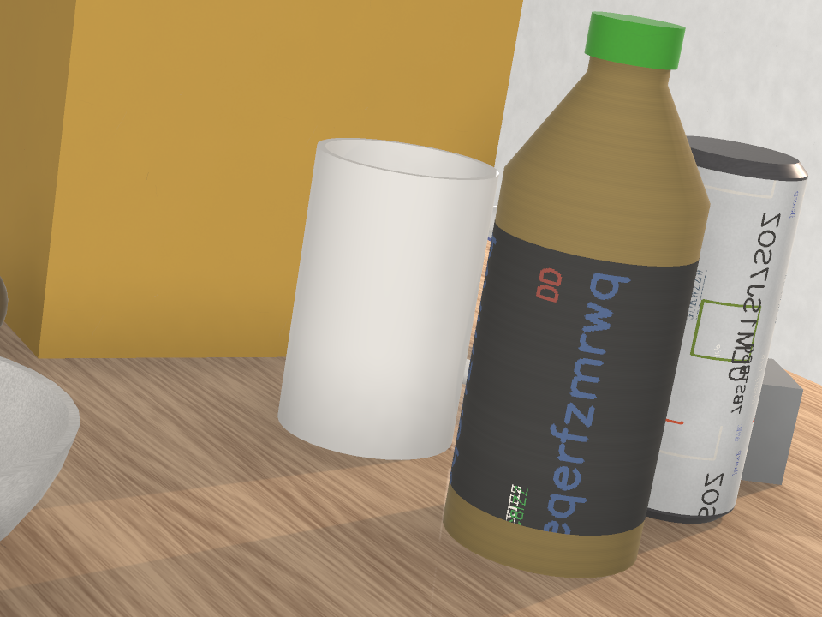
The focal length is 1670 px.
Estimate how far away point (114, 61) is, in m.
0.648
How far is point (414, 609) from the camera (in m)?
0.500
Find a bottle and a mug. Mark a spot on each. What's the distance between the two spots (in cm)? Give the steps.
Bottle: pixel (581, 318), depth ≈ 51.8 cm
Mug: pixel (386, 297), depth ≈ 60.4 cm
Gap across the image ≈ 6.2 cm
Depth gap = 60.4 - 51.8 = 8.6 cm
Total distance = √(gap across the image² + depth gap²) = √(6.2² + 8.6²) = 10.6 cm
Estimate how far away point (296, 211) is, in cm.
70.7
